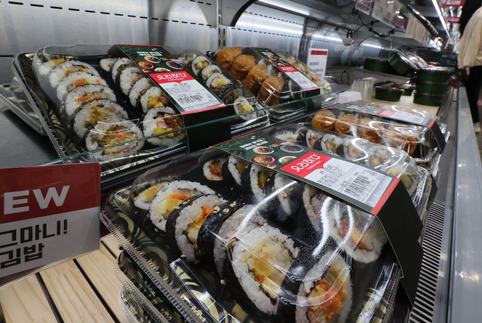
> The gimbap roll @ (x=259, y=267) — how wide is it in reality? Answer in centimetres.
5.0 cm.
> How long is the sliced gimbap @ (x=113, y=137) at its longest point? Answer in centimetres.
4.9 cm.
> Find the real distance, not the image one, between the plastic container of gimbap @ (x=359, y=155) and the red and white label @ (x=341, y=176). Answer in centimetres.
8.5 cm.
